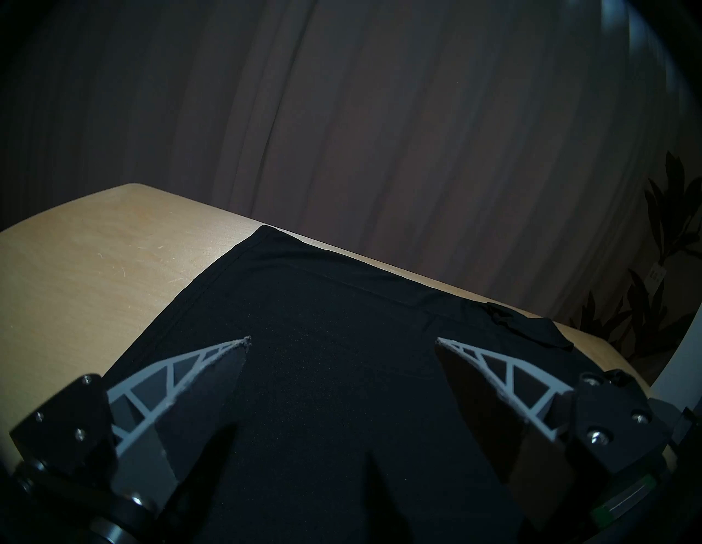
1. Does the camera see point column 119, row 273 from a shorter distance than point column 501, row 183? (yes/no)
yes
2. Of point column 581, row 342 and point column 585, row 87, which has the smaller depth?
point column 581, row 342
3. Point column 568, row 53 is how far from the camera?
73.9cm
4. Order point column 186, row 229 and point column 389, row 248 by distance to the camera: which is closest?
point column 186, row 229
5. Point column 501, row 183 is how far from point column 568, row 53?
60.1cm
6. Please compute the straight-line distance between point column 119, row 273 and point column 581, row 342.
71.4cm
